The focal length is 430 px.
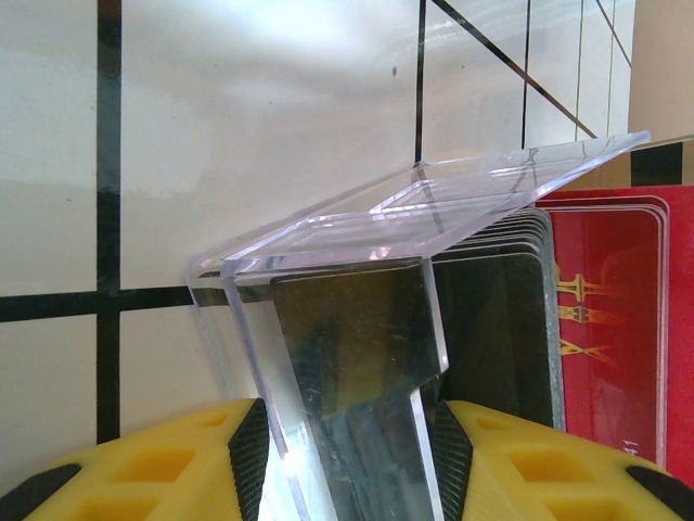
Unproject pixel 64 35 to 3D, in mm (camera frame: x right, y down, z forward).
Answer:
(-46, -37, 69)

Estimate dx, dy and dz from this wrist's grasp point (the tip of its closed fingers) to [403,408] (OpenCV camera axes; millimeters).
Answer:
(10, -6, -12)

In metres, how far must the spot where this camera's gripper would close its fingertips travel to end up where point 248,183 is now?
0.057

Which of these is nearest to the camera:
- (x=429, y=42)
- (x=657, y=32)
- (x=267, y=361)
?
(x=267, y=361)

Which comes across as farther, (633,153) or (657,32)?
(657,32)

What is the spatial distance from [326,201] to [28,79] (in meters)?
0.068

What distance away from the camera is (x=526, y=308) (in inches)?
3.16

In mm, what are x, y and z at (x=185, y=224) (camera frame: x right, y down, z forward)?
(-32, -8, 87)

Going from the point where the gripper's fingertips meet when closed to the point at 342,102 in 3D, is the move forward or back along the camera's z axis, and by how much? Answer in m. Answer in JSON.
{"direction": "forward", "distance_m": 0.025}

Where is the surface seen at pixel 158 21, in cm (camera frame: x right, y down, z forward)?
(-3.5, -4.6, 8.0)

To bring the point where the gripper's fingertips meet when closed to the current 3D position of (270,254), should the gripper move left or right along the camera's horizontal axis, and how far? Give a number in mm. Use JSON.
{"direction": "left", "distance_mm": 17}

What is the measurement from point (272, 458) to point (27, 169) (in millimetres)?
81

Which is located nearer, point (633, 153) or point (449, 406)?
point (449, 406)

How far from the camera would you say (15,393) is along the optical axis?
6.7 cm

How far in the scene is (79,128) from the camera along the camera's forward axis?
0.072m

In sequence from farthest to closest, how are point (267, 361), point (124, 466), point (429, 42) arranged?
point (429, 42)
point (267, 361)
point (124, 466)

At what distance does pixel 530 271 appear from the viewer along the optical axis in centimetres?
7.8

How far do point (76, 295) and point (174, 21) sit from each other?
0.180 ft

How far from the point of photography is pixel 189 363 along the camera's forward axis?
0.089 metres

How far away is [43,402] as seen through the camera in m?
0.070

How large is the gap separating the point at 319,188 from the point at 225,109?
0.032 meters

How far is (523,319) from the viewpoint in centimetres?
8.1

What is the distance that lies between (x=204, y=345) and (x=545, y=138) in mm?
233

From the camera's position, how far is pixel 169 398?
0.283ft

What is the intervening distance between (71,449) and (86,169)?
0.158ft

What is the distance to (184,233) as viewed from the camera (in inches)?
3.42

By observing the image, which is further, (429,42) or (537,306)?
(429,42)
